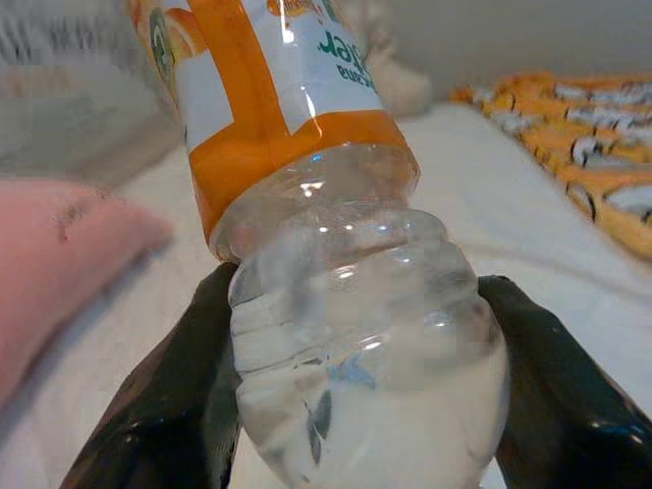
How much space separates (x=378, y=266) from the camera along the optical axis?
0.231 feet

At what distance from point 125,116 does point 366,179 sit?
1017mm

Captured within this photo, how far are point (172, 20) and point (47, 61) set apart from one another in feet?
2.782

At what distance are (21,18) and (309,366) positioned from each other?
0.914 metres

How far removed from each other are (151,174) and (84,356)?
514 mm

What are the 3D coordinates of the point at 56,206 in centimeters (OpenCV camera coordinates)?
(-27.4, -4.0, 41.1)

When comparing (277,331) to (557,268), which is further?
(557,268)

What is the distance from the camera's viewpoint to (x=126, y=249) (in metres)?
0.507

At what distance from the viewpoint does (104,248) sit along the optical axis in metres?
0.465

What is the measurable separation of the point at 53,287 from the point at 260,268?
15.97 inches

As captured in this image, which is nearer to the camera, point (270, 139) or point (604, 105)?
point (270, 139)

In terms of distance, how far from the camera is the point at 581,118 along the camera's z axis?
0.862m

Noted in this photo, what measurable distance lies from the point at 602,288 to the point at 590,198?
20.1cm

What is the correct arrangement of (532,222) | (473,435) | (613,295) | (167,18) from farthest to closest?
(532,222) → (613,295) → (167,18) → (473,435)

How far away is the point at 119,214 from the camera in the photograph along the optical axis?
19.24 inches

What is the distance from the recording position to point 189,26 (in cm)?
9.1

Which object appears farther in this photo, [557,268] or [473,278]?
[557,268]

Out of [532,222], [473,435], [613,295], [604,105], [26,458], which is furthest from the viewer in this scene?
[604,105]

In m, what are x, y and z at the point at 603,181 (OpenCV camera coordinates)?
(0.388, -0.092, 0.582)

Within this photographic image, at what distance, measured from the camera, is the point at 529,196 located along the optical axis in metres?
0.578

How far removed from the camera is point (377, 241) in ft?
0.239

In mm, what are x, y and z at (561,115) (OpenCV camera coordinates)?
(505, -285, 894)

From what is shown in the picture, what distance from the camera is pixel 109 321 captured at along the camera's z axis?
0.400 m
